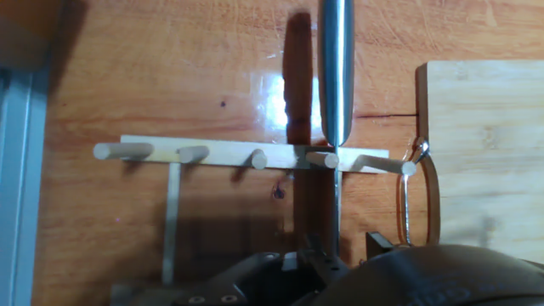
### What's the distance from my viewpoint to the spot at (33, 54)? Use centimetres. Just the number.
29.1

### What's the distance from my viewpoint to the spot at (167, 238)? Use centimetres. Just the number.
31.6

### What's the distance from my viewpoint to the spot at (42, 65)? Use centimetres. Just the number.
30.8

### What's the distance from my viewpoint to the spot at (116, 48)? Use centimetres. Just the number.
31.4

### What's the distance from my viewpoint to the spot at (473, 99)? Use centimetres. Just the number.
31.7

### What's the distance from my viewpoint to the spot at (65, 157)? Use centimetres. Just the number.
31.1

